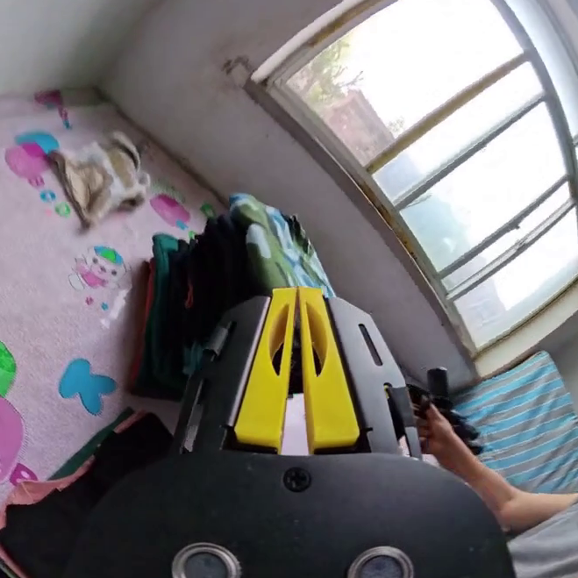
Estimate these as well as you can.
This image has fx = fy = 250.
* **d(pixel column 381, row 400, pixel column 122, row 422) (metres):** 0.380
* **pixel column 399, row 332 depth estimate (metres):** 1.436
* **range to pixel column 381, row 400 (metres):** 0.069
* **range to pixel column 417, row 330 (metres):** 1.414
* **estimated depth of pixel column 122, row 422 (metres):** 0.280
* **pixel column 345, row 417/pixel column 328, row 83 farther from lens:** pixel column 328, row 83
